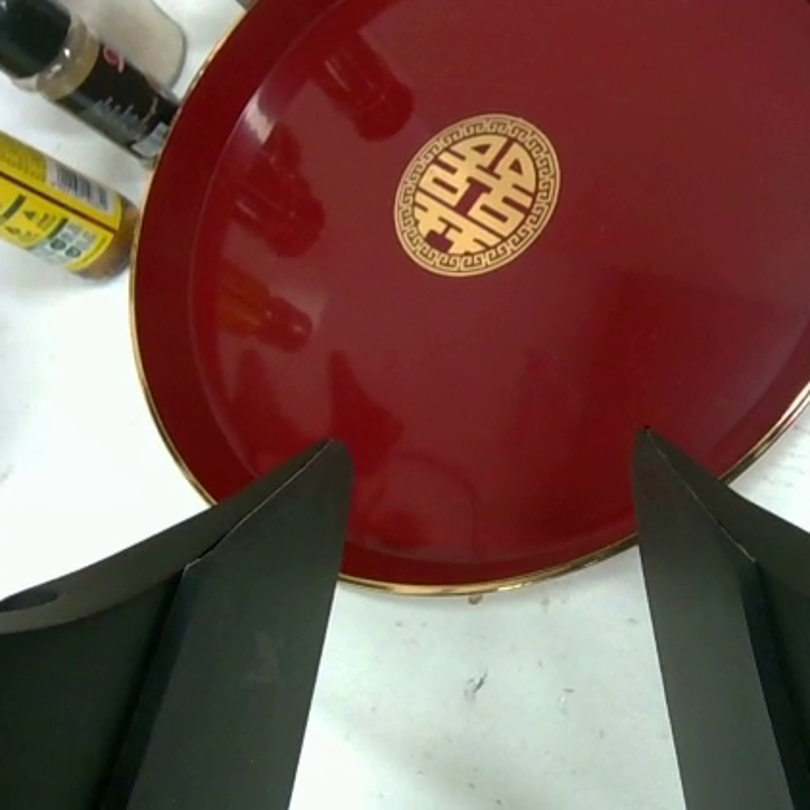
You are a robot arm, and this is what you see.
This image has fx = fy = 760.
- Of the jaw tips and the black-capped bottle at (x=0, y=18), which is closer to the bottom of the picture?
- The jaw tips.
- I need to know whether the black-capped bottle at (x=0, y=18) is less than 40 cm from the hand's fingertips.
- Yes.
